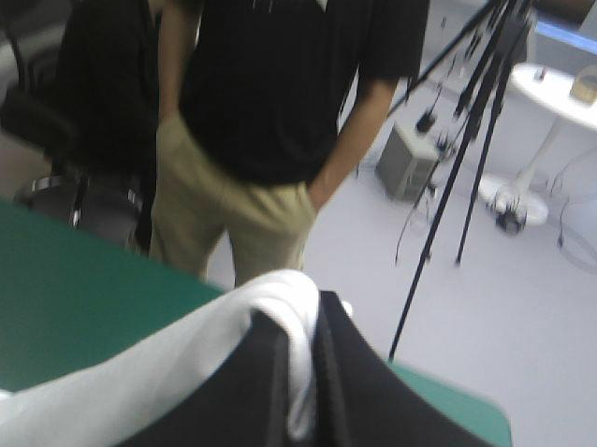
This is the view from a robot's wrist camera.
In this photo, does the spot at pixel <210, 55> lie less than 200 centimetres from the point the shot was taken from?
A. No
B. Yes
B
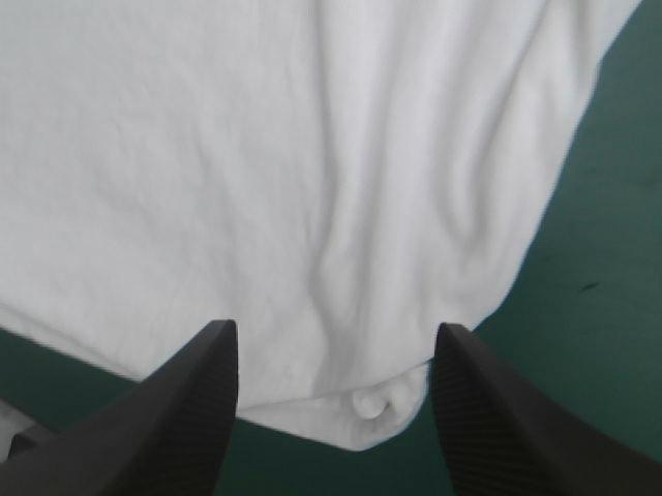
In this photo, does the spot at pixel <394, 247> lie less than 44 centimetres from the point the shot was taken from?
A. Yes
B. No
A
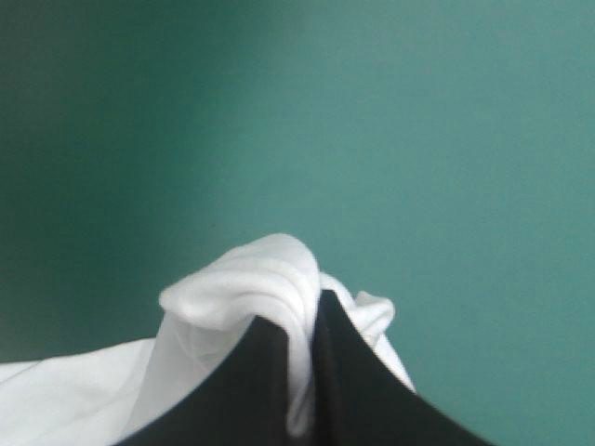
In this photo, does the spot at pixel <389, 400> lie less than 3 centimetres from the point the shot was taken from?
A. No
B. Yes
A
